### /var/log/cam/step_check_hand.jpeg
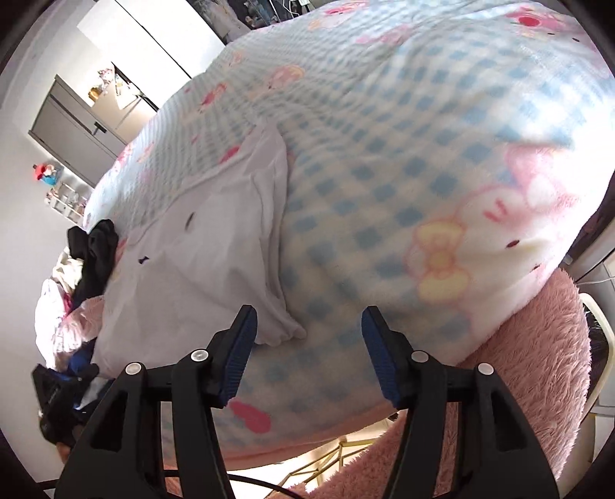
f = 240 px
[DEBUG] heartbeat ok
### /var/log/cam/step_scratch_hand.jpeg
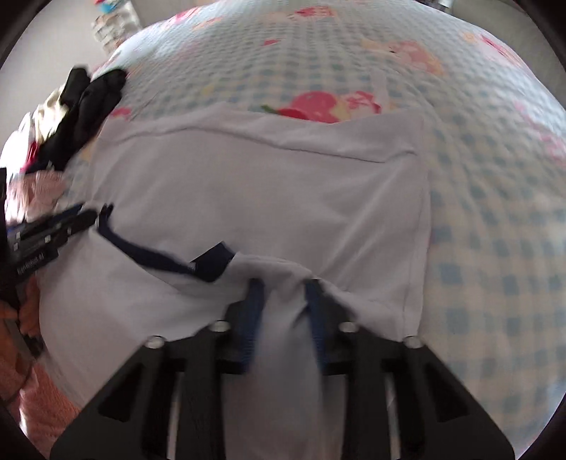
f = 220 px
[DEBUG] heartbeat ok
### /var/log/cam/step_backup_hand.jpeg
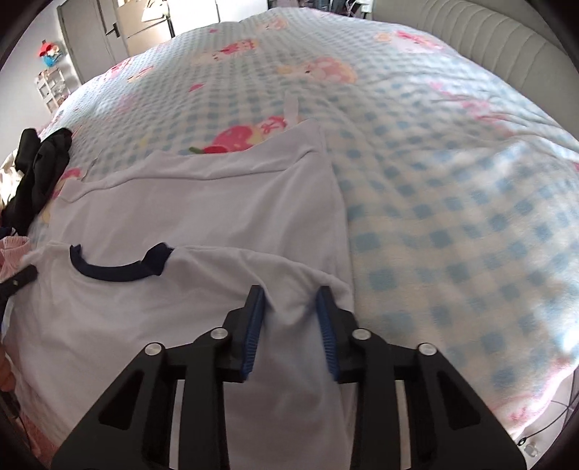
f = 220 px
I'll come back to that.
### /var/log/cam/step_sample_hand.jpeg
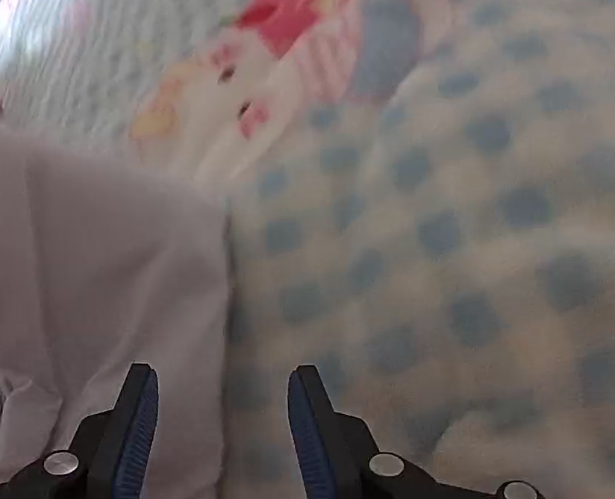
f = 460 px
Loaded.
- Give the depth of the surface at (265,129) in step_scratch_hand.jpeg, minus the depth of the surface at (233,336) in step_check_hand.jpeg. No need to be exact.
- 80 mm
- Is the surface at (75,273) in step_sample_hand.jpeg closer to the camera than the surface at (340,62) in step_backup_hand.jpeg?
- yep
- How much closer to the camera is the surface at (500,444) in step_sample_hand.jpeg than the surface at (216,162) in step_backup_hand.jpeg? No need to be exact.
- 103 mm
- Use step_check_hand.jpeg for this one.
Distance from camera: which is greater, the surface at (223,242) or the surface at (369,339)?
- the surface at (223,242)
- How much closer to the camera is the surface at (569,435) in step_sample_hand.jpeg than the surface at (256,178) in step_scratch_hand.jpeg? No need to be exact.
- 37 mm
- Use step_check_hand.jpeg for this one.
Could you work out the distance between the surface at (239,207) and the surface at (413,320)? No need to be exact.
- 169 mm
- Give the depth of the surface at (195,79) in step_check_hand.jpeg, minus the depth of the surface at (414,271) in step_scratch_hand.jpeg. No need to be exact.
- 700 mm
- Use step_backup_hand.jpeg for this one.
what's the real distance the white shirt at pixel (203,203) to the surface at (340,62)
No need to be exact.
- 392 mm
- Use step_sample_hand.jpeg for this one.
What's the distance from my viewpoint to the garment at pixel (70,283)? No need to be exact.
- 160 mm
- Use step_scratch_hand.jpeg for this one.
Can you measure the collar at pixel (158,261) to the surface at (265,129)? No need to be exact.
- 134 mm
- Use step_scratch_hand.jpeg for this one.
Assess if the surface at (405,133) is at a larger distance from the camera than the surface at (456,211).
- yep
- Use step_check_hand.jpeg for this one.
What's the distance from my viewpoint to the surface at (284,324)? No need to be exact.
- 153 mm
